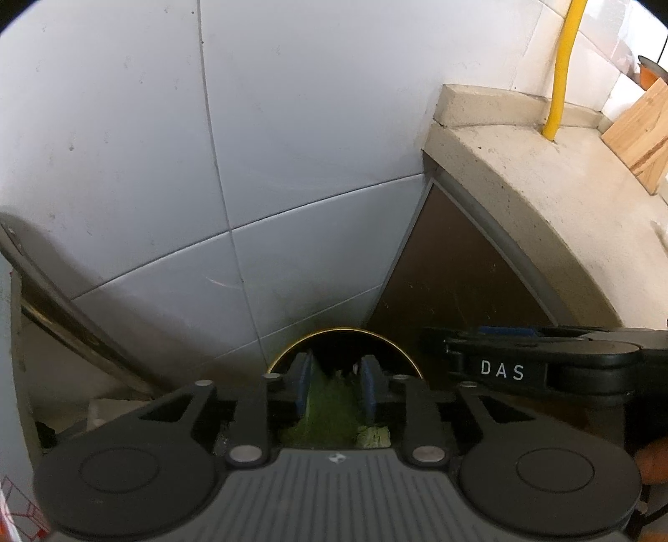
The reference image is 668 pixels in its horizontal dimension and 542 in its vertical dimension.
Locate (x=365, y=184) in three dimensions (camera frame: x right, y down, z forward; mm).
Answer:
(28, -101, 303)

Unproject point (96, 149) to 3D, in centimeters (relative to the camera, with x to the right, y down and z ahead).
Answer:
(-15.7, -8.8, 14.1)

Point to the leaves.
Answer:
(331, 410)

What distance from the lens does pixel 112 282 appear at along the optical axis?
0.751 ft

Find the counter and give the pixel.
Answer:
(542, 175)

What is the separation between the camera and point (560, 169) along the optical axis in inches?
10.12

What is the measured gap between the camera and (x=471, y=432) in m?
0.07

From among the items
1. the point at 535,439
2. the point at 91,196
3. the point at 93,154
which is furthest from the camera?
the point at 91,196

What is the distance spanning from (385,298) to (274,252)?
0.27 meters

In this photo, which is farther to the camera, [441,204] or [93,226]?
[441,204]

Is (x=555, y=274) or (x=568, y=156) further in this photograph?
(x=568, y=156)

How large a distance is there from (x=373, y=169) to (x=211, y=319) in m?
0.25

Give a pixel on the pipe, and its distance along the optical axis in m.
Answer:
[561,67], 0.235 m

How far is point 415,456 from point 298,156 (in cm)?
23.4

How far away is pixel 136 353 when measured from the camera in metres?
0.32

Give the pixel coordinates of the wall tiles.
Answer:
(125, 146)

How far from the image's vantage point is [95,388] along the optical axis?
0.31 meters

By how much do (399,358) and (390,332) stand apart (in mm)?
159

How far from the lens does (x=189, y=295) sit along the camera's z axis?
0.987ft

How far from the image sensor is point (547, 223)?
201mm

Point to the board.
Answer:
(641,133)

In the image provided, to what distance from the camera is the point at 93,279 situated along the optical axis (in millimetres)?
214

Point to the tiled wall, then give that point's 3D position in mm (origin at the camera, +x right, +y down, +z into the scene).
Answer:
[208,166], at (-96, -87, 204)
